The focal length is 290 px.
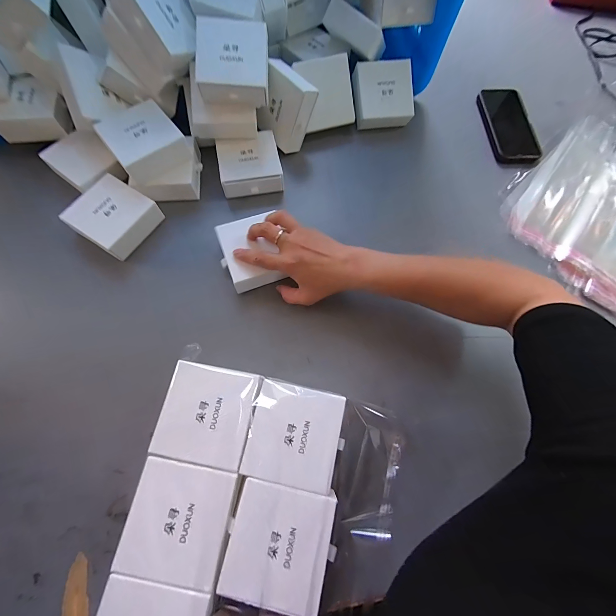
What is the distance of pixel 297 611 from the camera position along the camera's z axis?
24.6 centimetres

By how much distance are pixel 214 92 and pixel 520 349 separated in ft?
1.601

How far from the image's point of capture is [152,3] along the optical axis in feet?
1.204

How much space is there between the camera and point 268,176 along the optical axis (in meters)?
0.441

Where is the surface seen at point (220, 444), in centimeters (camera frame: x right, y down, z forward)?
(-8.7, 13.5, 28.5)

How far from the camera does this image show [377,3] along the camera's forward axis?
0.439m

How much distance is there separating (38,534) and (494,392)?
1.842 ft

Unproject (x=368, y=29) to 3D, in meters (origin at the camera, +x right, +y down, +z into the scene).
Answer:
(0.096, -0.440, 0.456)

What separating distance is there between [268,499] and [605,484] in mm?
271

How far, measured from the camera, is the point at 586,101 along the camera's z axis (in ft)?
1.871

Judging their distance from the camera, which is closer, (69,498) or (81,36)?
(69,498)

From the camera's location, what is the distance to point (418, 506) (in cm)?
32.8

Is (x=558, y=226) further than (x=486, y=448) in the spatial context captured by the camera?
Yes

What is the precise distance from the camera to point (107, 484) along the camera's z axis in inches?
13.06

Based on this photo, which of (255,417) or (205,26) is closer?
(255,417)

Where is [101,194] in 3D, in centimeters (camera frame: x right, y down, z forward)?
(-29.5, -16.2, 41.3)

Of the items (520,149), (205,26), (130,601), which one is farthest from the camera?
(520,149)

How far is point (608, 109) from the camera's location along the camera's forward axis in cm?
56.3

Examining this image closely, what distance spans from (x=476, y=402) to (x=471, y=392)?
0.53 inches

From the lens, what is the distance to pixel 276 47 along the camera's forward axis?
0.504m

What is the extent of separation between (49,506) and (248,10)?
2.172ft

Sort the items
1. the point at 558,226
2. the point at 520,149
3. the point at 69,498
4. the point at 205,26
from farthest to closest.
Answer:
the point at 520,149 → the point at 558,226 → the point at 205,26 → the point at 69,498

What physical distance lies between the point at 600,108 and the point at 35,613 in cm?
113.5
